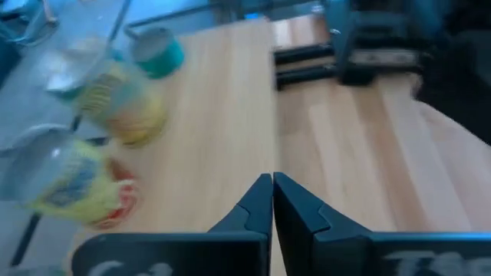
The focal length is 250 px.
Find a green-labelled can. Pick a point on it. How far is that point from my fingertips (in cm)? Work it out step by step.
Where the fingertips would meet: at (270, 184), depth ~ 11.0 cm
Green-labelled can: at (157, 53), depth ~ 28.6 cm
Ahead = object depth - fingertip depth = 28.6 - 11.0 = 17.6 cm
Right of the fingertips ~ -11.4 cm
Down from the fingertips ~ -12.0 cm
Straight-line distance = sqrt(ahead**2 + right**2 + down**2) = sqrt(17.6**2 + (-11.4)**2 + (-12.0)**2) = 24.2 cm
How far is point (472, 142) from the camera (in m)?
0.323
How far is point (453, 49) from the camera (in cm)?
15.9
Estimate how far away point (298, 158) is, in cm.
37.2
